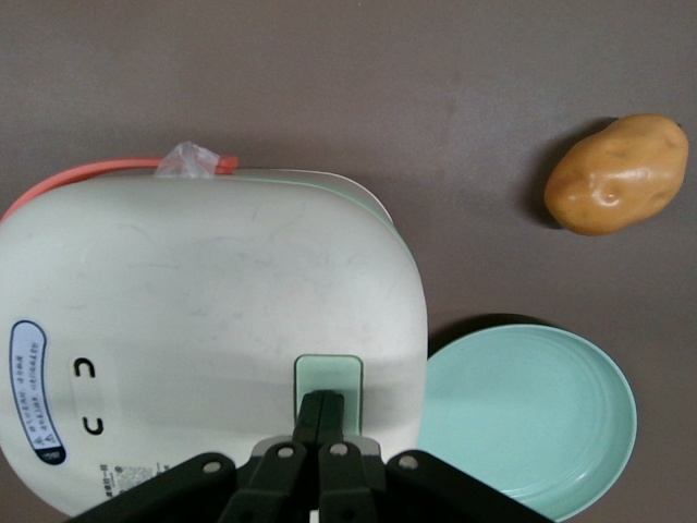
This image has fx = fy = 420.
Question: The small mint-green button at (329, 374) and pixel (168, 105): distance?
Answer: 0.260 m

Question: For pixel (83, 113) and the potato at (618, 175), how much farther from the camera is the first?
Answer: 0.059 m

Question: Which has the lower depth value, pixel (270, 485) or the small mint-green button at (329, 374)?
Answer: Pixel (270, 485)

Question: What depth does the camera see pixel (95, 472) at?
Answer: 0.170 m

